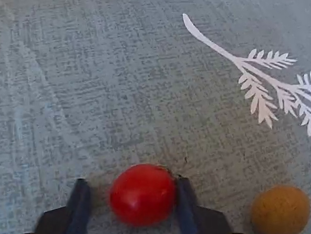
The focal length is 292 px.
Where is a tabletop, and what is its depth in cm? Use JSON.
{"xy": [22, 65], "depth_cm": 17.2}
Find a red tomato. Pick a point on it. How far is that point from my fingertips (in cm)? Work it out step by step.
Where the fingertips would meet: pixel (132, 188), depth ≈ 13.1 cm
Red tomato: pixel (143, 195), depth ≈ 11.1 cm
Ahead = object depth − fingertip depth = 11.1 − 13.1 = -2.0 cm
Right of the fingertips ≈ 0.5 cm
Down from the fingertips ≈ -0.2 cm
Straight-line distance = √(ahead² + right² + down²) = √((-2.0)² + 0.5² + (-0.2)²) = 2.1 cm
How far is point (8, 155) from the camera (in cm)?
13.5
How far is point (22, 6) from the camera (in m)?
0.21
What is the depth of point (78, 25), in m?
0.20
